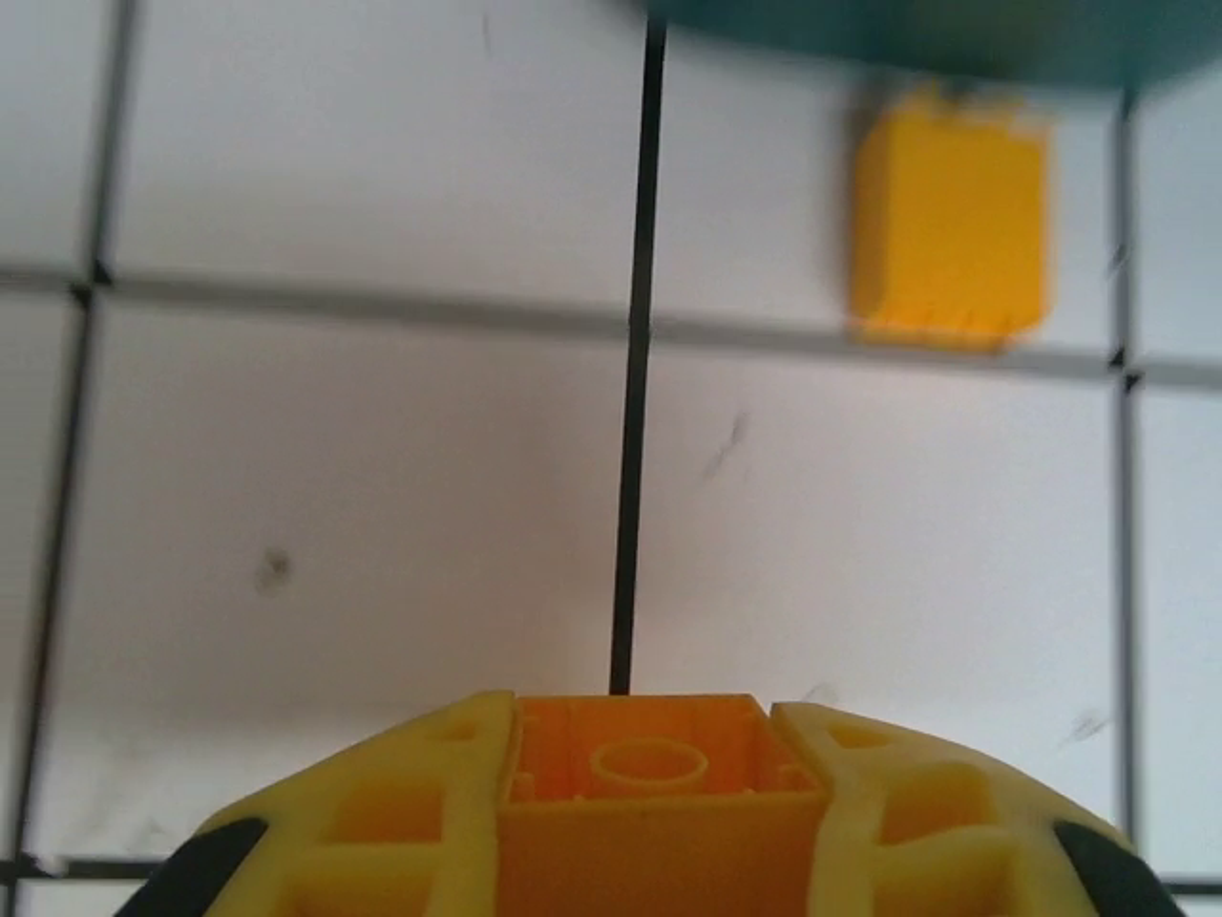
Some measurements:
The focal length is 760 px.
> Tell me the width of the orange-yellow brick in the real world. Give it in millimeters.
34
